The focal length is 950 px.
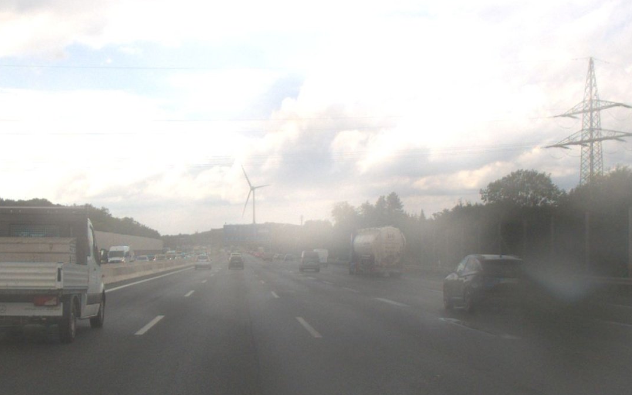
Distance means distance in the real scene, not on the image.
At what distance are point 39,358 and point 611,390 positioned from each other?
8.04 metres

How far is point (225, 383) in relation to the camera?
11609mm

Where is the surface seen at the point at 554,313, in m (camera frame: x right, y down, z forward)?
(6.21, 2.89, 24.97)

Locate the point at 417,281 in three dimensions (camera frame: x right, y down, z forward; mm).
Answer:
(7478, 5911, 70214)

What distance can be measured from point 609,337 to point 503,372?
22.8ft

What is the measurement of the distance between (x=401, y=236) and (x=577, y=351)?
5571 centimetres

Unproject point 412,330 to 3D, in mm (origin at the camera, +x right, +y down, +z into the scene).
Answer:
(2091, 2740, 20532)

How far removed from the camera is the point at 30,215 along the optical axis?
52.2ft

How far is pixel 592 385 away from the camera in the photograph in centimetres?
1186

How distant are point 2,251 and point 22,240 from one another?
63 cm

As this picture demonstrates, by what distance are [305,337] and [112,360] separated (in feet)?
17.6

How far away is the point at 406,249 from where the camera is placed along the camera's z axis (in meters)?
72.6

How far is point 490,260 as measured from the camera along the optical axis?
2502 cm

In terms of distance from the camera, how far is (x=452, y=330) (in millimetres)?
20577

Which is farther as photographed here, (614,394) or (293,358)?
(293,358)

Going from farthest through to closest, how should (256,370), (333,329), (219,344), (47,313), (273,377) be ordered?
(333,329)
(219,344)
(47,313)
(256,370)
(273,377)

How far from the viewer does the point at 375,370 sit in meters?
13.2

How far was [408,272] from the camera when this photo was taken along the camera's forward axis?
72023mm

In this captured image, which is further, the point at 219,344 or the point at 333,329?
the point at 333,329

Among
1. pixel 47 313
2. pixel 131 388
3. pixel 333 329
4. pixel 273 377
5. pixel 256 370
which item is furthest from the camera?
pixel 333 329

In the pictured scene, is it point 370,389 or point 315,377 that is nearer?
point 370,389

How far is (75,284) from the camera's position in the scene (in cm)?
1584

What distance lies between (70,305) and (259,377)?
5.30 m
